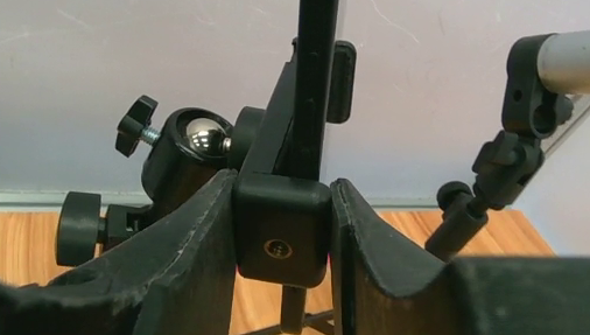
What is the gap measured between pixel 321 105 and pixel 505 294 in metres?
0.079

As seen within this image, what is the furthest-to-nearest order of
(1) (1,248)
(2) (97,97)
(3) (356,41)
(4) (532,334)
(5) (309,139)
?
(3) (356,41), (2) (97,97), (1) (1,248), (5) (309,139), (4) (532,334)

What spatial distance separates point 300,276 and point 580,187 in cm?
59.1

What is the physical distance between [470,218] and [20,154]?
32.2 cm

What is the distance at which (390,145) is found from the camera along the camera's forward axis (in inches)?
21.40

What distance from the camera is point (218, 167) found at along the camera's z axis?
0.160 m

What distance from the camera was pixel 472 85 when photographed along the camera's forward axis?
1.705 ft

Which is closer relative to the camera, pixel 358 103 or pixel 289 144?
pixel 289 144

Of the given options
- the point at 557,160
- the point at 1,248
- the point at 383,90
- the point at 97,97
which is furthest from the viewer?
the point at 557,160

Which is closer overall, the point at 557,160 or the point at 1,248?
the point at 1,248

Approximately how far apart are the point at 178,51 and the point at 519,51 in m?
0.230

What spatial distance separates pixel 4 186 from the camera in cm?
39.3

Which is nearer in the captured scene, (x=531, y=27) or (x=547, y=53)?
(x=547, y=53)

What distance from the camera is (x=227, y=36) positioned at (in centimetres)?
36.8

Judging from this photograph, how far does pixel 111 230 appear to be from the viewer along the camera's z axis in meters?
0.182

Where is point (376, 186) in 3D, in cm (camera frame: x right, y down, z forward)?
(9.6, 2.1, 59.4)

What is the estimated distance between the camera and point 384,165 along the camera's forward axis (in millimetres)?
567

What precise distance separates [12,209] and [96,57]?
0.139 meters

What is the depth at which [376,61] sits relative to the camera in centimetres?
44.2

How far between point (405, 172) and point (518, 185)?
0.331 meters

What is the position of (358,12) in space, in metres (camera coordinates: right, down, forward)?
(0.051, -0.125, 0.395)

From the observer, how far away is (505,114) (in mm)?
265

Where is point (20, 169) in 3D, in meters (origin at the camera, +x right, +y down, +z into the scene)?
(-0.211, 0.001, 0.388)
